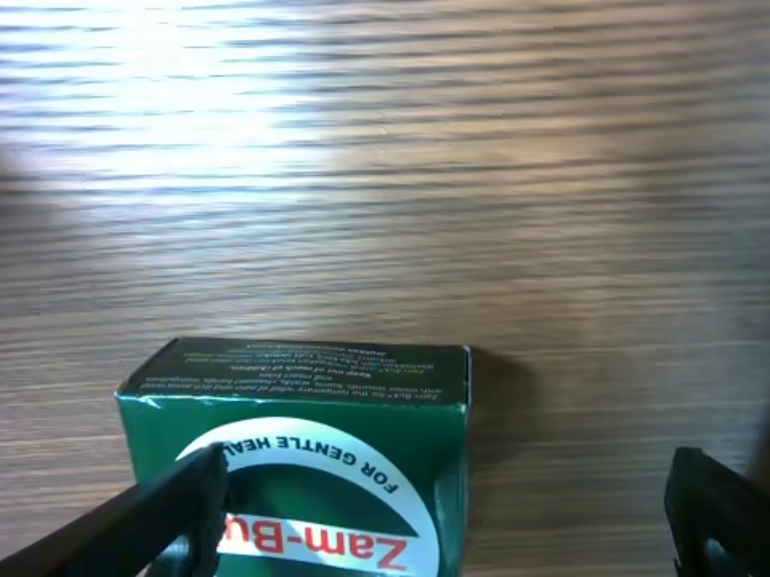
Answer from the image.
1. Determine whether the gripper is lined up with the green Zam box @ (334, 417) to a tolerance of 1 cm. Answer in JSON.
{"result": false}
